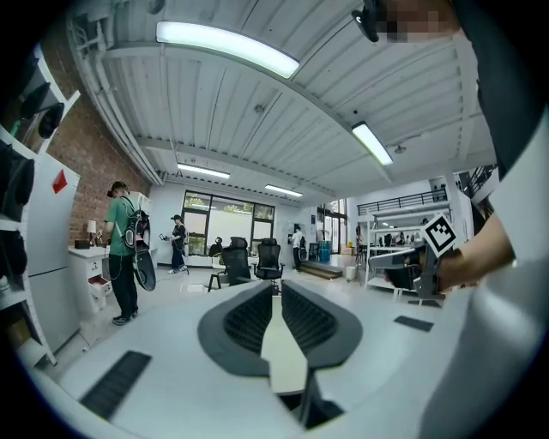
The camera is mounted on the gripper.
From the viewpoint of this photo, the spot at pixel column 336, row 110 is 1.30 metres away.
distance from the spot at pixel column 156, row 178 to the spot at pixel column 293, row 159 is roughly 3.46 metres
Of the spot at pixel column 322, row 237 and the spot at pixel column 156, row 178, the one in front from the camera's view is the spot at pixel column 156, row 178.
